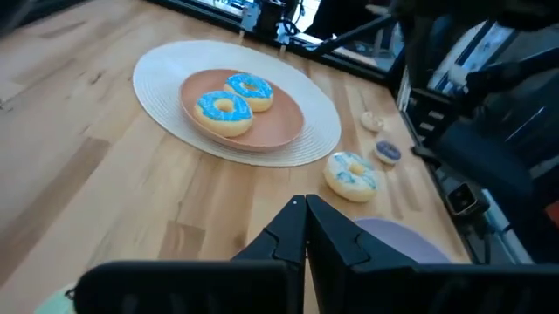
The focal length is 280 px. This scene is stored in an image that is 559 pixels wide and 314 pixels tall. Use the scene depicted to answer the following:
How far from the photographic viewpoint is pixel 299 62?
27.84 inches

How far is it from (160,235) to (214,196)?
2.93 inches

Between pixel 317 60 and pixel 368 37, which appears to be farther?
pixel 317 60

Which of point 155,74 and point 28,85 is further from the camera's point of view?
point 155,74

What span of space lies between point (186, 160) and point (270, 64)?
36.7 cm

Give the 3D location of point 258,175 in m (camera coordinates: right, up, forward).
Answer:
(-0.031, -0.021, 0.376)

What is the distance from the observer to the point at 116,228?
0.865ft

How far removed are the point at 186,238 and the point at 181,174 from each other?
0.085m

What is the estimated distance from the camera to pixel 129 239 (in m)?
0.261

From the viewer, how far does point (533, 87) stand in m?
1.845

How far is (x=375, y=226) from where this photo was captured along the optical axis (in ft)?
1.155

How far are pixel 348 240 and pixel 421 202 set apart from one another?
1.449ft

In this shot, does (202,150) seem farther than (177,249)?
Yes

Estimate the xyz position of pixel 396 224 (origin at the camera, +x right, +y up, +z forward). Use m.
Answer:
(0.147, -0.083, 0.360)

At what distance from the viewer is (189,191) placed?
1.053 ft

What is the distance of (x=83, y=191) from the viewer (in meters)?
0.279

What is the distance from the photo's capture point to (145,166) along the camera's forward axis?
1.067 feet

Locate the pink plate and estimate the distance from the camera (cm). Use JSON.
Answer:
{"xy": [262, 131], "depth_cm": 43.1}
